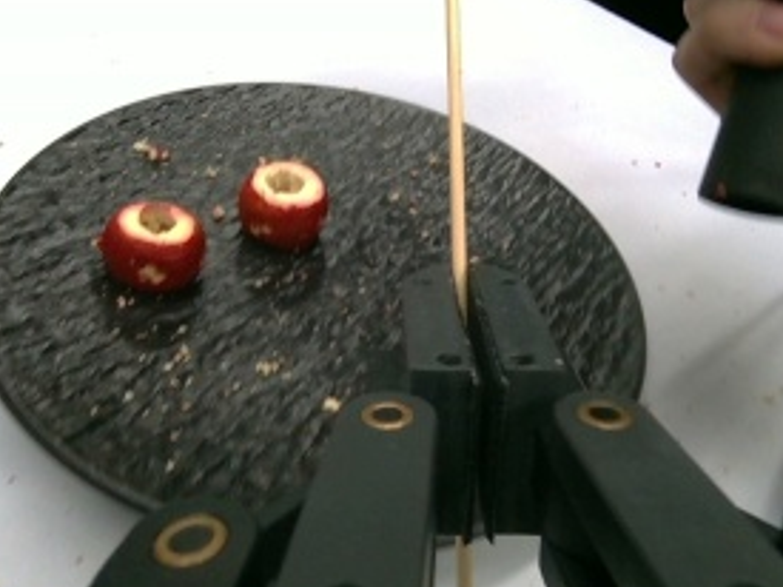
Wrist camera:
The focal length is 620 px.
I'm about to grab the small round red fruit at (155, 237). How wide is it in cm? 2.9
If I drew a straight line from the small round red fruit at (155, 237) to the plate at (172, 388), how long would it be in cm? 4.6
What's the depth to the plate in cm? 16.1
